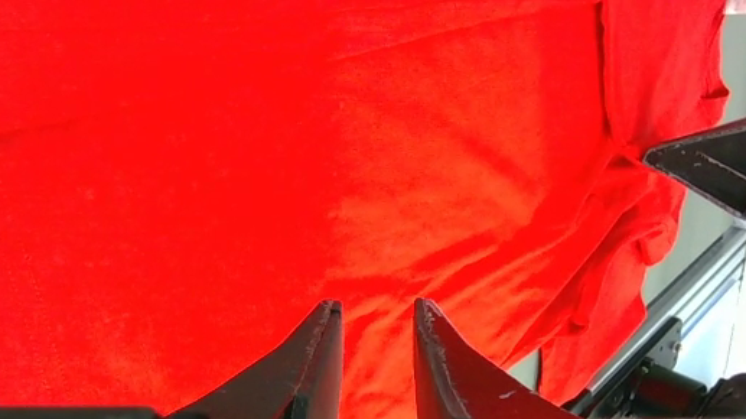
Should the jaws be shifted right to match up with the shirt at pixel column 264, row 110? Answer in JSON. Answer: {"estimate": false}
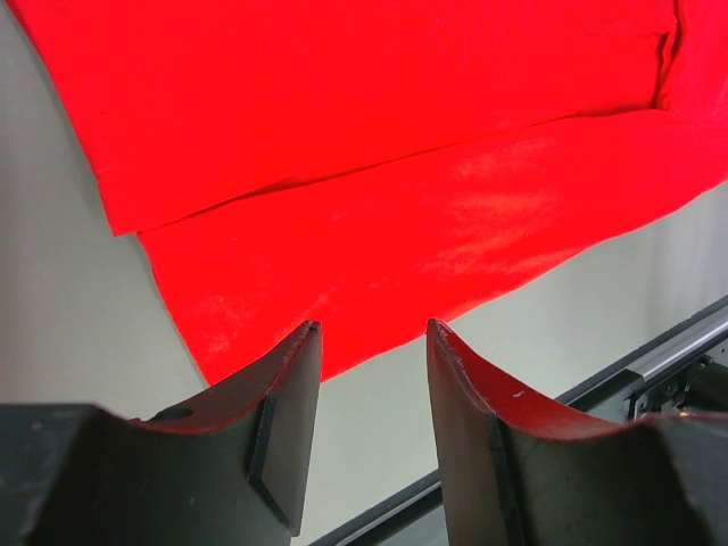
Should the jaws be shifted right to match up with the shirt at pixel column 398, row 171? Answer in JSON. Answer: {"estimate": true}
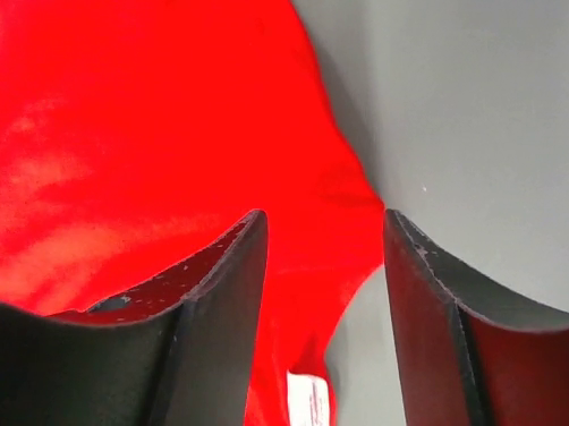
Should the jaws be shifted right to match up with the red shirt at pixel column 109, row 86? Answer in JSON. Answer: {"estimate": false}
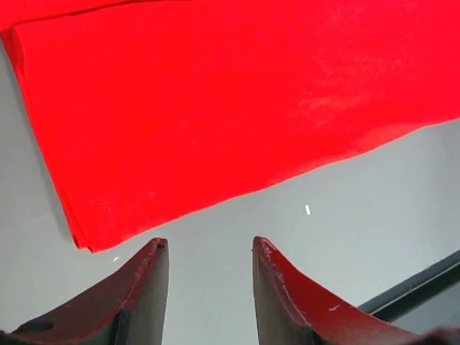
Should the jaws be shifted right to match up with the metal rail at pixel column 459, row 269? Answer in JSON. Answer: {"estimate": true}
